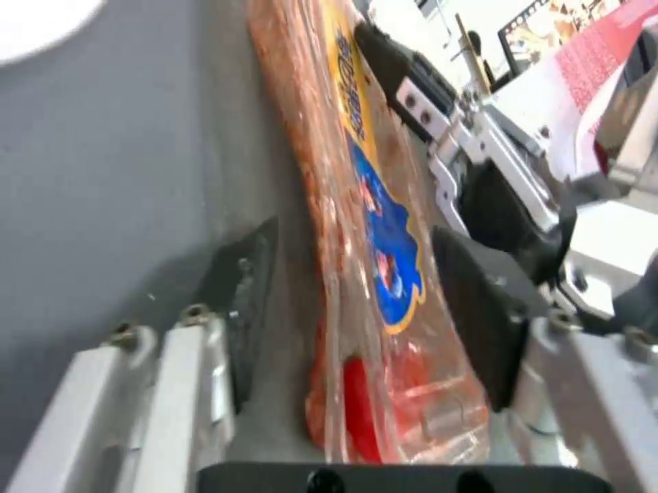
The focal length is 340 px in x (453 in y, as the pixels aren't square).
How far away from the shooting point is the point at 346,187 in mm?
129

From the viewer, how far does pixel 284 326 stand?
124 mm

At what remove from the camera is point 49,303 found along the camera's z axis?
7.5 centimetres

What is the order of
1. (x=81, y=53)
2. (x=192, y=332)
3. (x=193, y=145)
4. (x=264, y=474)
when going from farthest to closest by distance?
(x=193, y=145)
(x=81, y=53)
(x=192, y=332)
(x=264, y=474)

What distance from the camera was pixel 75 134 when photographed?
9.1 centimetres

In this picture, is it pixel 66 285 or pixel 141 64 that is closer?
pixel 66 285

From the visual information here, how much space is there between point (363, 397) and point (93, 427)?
0.248 feet

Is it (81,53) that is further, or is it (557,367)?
(81,53)

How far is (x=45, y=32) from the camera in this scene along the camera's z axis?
9.3 cm

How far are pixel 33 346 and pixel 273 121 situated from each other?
11.6cm

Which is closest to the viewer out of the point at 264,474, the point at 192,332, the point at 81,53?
the point at 264,474

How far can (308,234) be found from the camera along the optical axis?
0.153m

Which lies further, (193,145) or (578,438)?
(193,145)

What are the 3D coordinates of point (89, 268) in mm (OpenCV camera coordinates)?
(-60, 4, 83)

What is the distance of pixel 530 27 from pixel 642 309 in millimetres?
1471

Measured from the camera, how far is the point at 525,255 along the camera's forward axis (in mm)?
150

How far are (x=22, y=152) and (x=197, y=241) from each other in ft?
0.149

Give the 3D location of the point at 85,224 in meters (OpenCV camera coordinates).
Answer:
(-0.063, -0.004, 0.085)

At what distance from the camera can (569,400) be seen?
0.065 meters

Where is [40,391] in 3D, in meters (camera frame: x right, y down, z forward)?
(-0.060, 0.023, 0.069)

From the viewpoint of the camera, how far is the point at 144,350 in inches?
2.86

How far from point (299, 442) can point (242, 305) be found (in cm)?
5.0
